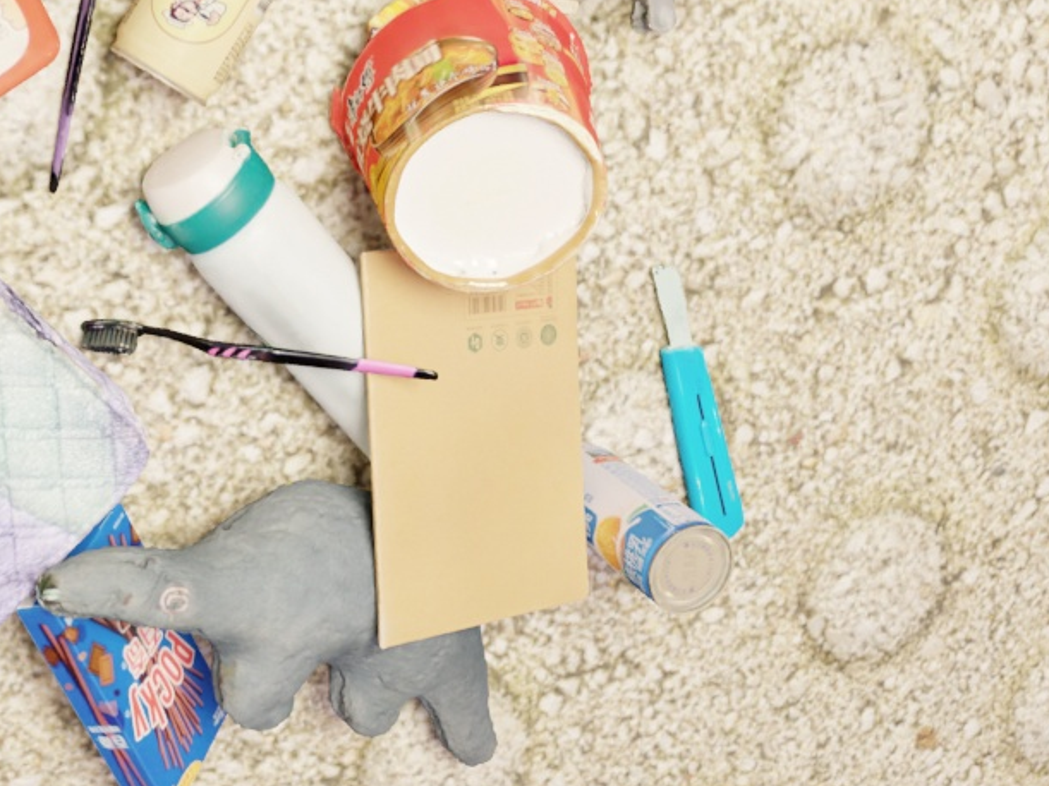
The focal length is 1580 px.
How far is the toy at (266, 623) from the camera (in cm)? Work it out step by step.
Opposite edges: (37, 582), (485, 652)
Physical size ≈ 25.0 cm
Size in pixels = √((485 - 37)² + (652 - 582)²) = 453 px
Distance = focal length × physical size / size in pixels = 1580 × 25.0 / 453 = 87.2 cm
